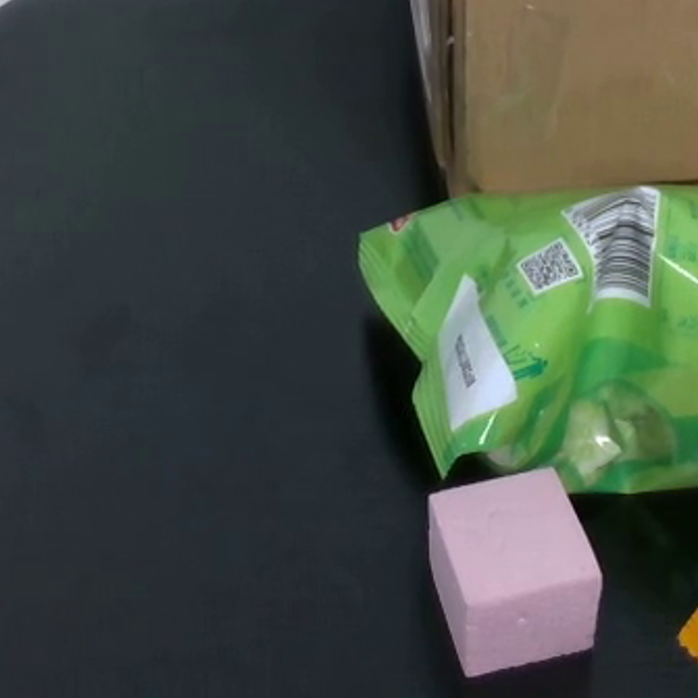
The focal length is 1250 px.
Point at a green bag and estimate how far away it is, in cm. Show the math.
Position in the image: (682, 334)
Edge pixels: (680, 188), (697, 485)
Apparent span = √((697 − 680)² + (485 − 188)²) = 297 px
Real span ≈ 8.3 cm
Distance = focal length × real span / apparent span = 1250 × 8.3 / 297 = 34.9 cm
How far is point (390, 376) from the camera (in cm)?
39.6
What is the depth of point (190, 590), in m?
0.338
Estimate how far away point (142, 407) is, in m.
0.391
